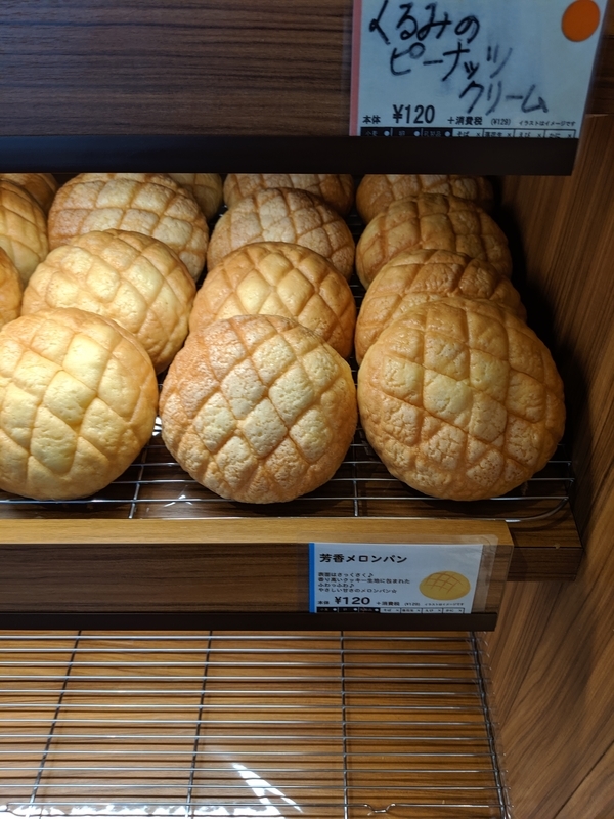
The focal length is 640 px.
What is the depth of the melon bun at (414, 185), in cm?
52.2
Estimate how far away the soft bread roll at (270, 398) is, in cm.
35.3
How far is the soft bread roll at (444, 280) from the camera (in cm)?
40.8
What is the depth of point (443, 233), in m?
0.43
